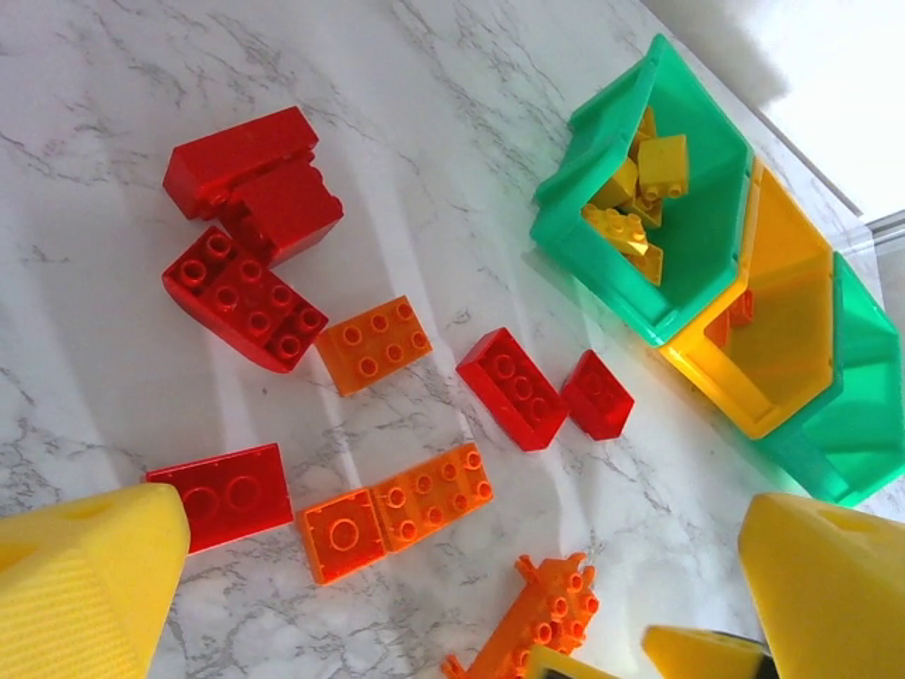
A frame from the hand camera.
If this photo were mirrored by mistake, on which side of the orange brick at 362,350 would the red studded block at 224,289 appear, left or right?
right
If this photo were printed and then turned round through a full circle, which side would the red studded block at 224,289 be on, right or left?
left
To push the yellow-orange bin at 771,367 off the farther of the photo's left and right edges, which side of it do I poke, right or left?
right
